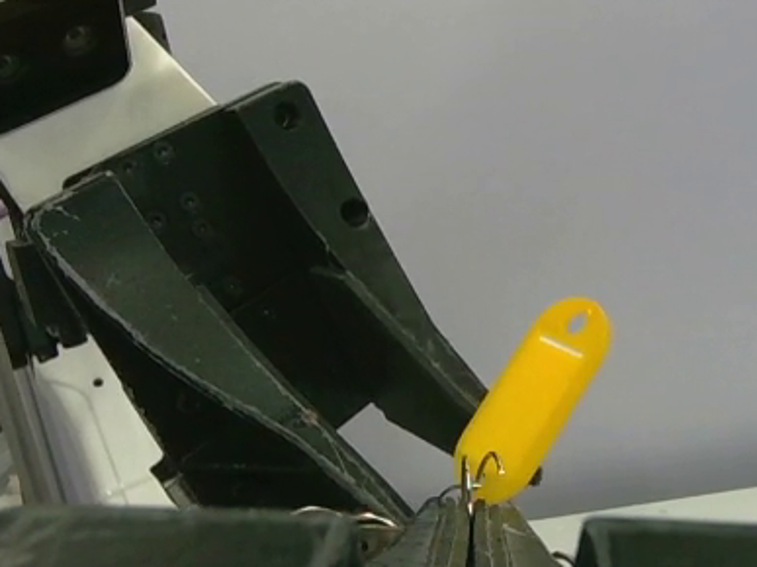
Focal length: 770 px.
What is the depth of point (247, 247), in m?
0.207
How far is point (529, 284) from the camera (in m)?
0.729
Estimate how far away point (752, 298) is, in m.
0.730
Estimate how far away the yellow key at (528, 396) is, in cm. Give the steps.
Actual size ≈ 1.5 cm
Opposite edges: (499, 378), (565, 419)
Size in pixels = √((565 - 499)² + (419 - 378)²) = 78 px
Depth = focal length × actual size / size in pixels = 770 × 1.5 / 78 = 14.8 cm
